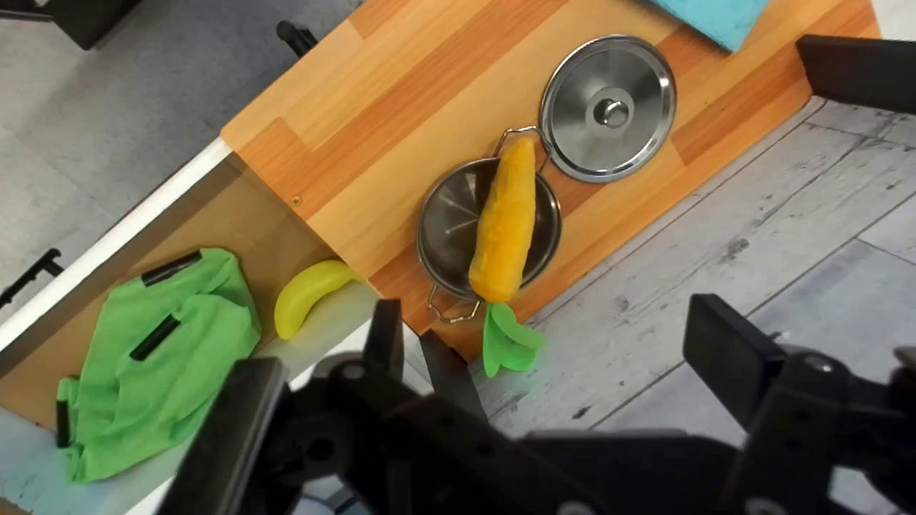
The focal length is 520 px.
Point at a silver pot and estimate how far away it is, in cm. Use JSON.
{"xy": [456, 199], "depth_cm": 35.3}
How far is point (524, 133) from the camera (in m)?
0.350
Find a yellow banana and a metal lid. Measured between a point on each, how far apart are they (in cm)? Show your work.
Yellow banana: pixel (329, 274), depth ≈ 44.8 cm
Metal lid: pixel (609, 95), depth ≈ 34.5 cm
Difference across the image ≈ 24.1 cm
Depth difference = 44.8 − 34.5 = 10.3 cm
Total distance = √(difference across the image² + depth difference²) = √(24.1² + 10.3²) = 26.2 cm
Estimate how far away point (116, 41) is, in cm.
76.0
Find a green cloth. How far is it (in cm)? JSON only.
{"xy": [138, 401], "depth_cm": 45.8}
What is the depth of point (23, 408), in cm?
47.6
